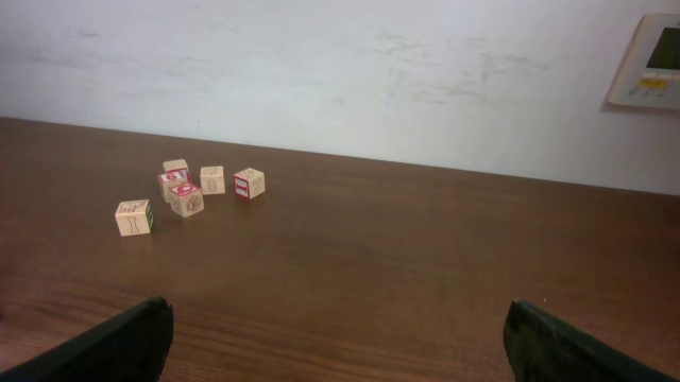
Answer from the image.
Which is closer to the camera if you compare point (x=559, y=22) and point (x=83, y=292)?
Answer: point (x=83, y=292)
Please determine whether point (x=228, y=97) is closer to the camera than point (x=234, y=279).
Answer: no
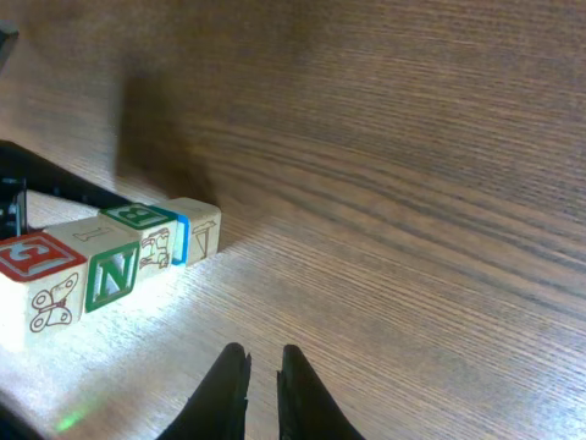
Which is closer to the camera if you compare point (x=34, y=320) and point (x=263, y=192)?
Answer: point (x=34, y=320)
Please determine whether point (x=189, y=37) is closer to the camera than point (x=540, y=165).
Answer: no
